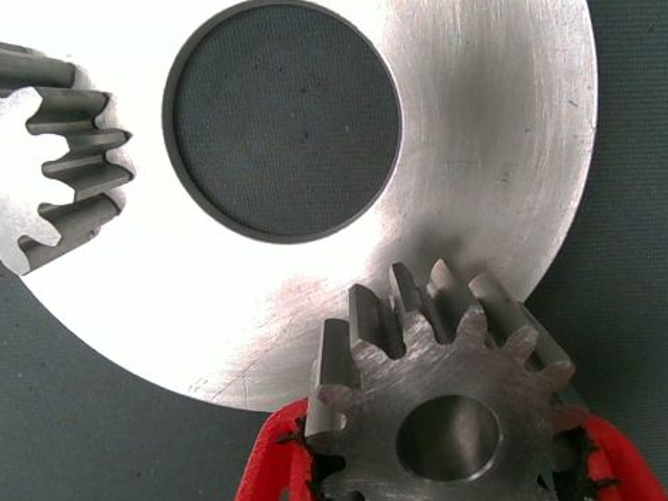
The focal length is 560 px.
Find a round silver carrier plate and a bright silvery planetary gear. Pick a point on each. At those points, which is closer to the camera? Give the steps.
Round silver carrier plate: at (476, 125), depth ≈ 12.3 cm
Bright silvery planetary gear: at (442, 423), depth ≈ 8.5 cm
Depths: 8.5 < 12.3
Closer to the camera: bright silvery planetary gear
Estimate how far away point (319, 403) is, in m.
0.082
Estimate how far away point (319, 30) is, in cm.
11.9
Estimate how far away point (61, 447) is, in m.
0.144
